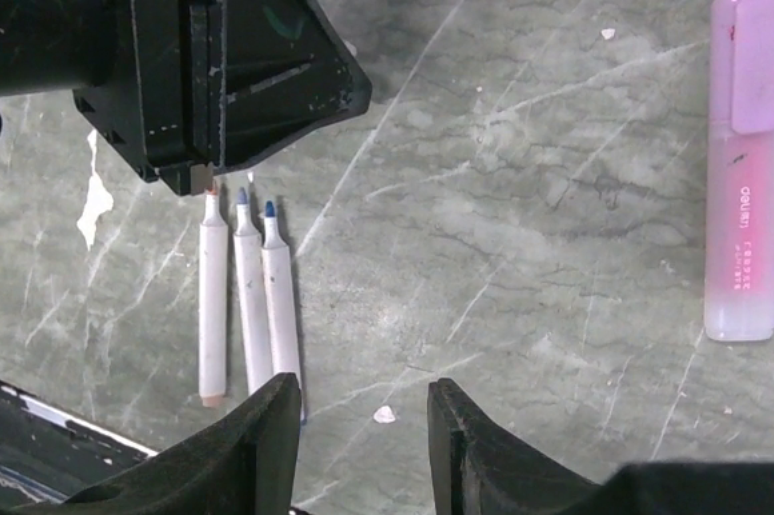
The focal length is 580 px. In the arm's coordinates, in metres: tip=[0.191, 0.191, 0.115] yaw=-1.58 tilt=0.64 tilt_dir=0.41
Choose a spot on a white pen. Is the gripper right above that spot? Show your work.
White pen: pixel (212, 227)
Where the gripper would land: (448, 291)
Offset right in the image ≈ -0.107 m
Offset up in the image ≈ 0.024 m
Image right, in the arm's axes = (cos(yaw), sin(yaw)) = (cos(-1.58), sin(-1.58)) = (-0.009, -1.000)
Image up, in the arm's axes = (-sin(yaw), cos(yaw)) = (1.000, -0.009)
Move = offset right * image right + offset up * image up = -0.107 * (-0.009, -1.000) + 0.024 * (1.000, -0.009) = (0.025, 0.107) m
New position = tip + move = (0.191, 0.191) + (0.025, 0.107) = (0.216, 0.298) m
Length of the move = sqrt(0.025^2 + 0.107^2) = 0.110 m
Lined up (within 0.02 m)? 0.110 >= 0.02, so no
